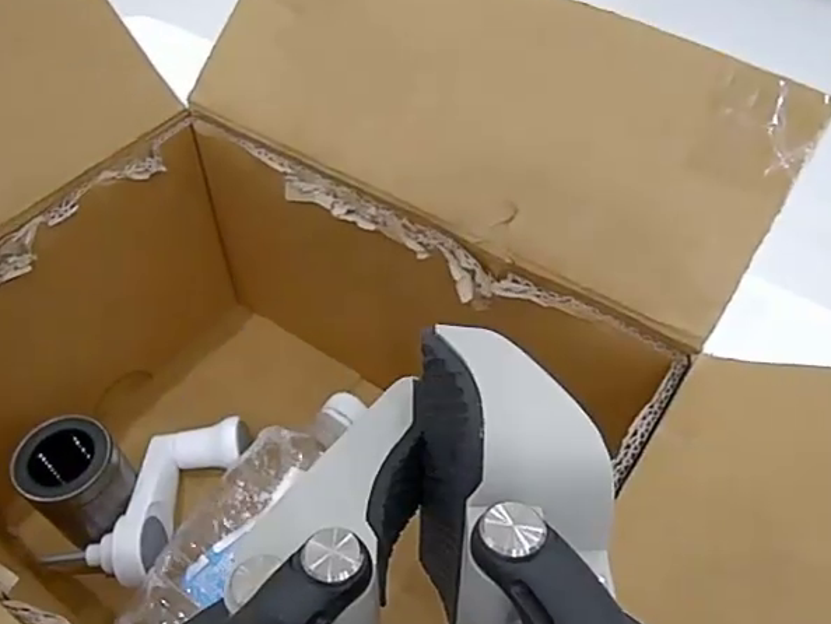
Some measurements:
Prompt: If this picture were projected onto a translucent screen, which side would the bottle near (185, 577) be on for someone watching from behind it: left or right?
Response: right

Prompt: To centre the bottle near (185, 577) in the photo, should the bottle near (185, 577) be slid left or right, as seen from the camera?
Response: right

